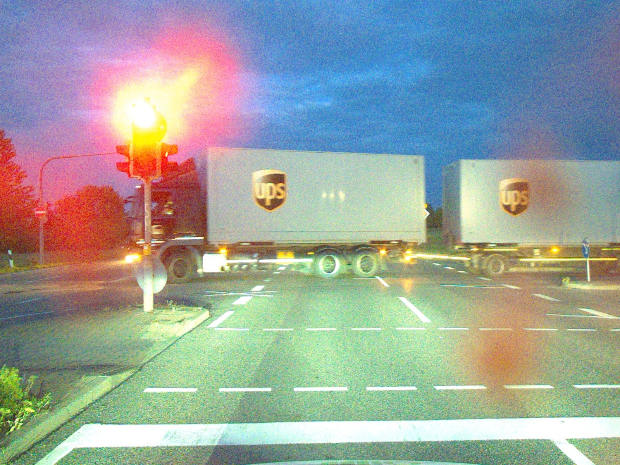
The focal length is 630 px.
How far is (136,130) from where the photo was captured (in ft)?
33.9

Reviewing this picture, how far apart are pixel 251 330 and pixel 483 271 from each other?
51.1ft

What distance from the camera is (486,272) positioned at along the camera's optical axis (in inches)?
918

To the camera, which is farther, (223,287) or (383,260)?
(383,260)

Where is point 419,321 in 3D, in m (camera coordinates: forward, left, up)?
(10.59, -1.86, -1.45)

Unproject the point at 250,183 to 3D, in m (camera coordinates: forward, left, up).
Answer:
(19.66, 1.87, 1.47)

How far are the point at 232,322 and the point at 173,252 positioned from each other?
31.1 ft

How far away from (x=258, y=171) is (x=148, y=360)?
41.9ft

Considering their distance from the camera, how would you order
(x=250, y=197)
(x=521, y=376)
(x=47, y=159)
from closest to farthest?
1. (x=521, y=376)
2. (x=250, y=197)
3. (x=47, y=159)

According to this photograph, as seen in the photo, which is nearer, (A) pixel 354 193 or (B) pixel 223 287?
(B) pixel 223 287

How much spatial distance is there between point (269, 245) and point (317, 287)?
4.00 meters

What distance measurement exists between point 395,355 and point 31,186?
37996 mm

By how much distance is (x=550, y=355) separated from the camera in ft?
25.1

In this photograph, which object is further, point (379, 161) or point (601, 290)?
point (379, 161)

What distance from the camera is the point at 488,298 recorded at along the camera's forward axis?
14.5 m

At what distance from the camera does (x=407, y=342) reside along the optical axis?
28.3 feet

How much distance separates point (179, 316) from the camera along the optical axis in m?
10.5

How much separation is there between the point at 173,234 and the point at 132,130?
8.35 meters

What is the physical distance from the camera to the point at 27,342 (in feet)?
28.7

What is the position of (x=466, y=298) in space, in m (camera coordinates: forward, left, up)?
(14.32, -3.61, -1.46)

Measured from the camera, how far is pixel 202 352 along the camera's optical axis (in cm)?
798

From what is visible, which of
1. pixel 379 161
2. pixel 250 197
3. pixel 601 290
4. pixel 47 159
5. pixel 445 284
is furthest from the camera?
pixel 47 159

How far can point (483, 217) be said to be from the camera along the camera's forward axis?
2150 centimetres
